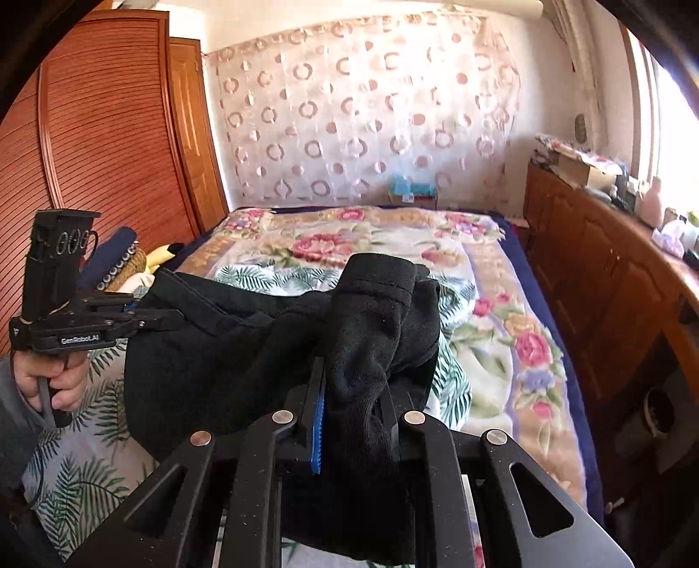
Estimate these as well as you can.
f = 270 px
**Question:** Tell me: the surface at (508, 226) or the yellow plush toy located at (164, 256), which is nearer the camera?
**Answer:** the yellow plush toy located at (164, 256)

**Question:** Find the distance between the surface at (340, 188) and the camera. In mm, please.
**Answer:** 2007 mm

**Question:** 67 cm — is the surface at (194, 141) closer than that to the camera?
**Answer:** no

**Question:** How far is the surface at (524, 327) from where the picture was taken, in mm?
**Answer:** 644 mm

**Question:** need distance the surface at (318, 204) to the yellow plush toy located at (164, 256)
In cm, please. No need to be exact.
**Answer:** 146 cm

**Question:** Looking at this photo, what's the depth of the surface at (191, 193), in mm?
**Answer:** 1229 mm

